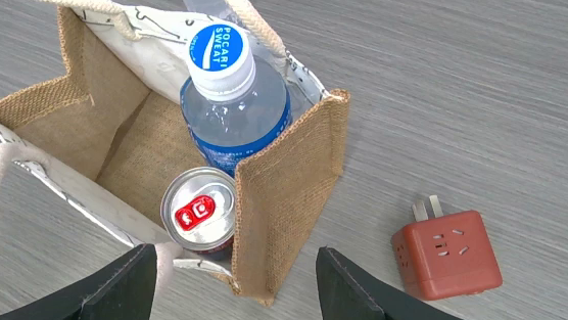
What's the minimum gripper opening that fits around the orange plug adapter?
Options: 9 cm | 7 cm | 13 cm
-> 7 cm
